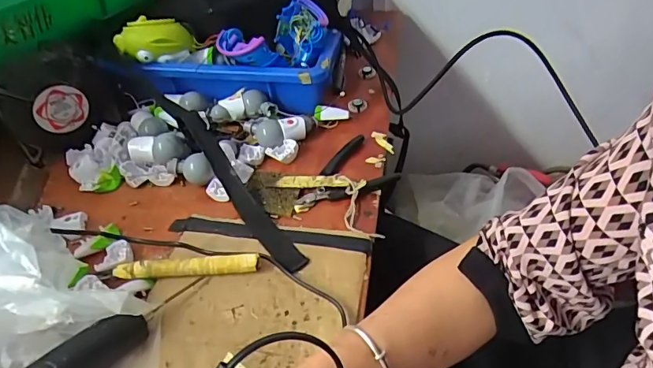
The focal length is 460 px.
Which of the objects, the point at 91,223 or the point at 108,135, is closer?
the point at 91,223

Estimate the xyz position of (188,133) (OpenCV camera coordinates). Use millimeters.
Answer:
(-155, -57, 519)

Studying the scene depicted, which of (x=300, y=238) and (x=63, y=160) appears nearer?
(x=300, y=238)

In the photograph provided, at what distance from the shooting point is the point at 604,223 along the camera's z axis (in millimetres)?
280

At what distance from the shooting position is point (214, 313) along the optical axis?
405 millimetres

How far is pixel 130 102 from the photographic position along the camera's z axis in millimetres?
616

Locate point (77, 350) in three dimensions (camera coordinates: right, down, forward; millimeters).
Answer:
(-187, 125, 352)

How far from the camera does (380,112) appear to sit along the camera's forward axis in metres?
0.623

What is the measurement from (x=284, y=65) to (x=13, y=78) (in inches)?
12.13

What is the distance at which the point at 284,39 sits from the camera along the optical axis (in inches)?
24.00

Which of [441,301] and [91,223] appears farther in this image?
[91,223]

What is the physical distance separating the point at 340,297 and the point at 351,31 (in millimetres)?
401

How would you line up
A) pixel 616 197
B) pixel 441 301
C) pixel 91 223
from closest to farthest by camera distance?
pixel 616 197
pixel 441 301
pixel 91 223

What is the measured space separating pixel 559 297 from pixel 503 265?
46 millimetres

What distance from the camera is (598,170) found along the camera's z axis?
11.43 inches

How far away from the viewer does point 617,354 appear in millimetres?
555

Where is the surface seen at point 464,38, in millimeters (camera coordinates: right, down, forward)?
(304, -320, 985)

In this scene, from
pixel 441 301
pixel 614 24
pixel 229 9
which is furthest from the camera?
pixel 614 24

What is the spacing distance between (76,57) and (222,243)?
288mm

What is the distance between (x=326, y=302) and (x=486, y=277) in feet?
0.455

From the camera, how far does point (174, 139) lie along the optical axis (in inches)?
20.66

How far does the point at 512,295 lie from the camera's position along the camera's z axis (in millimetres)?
337

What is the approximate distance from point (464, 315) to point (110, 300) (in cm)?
24.3
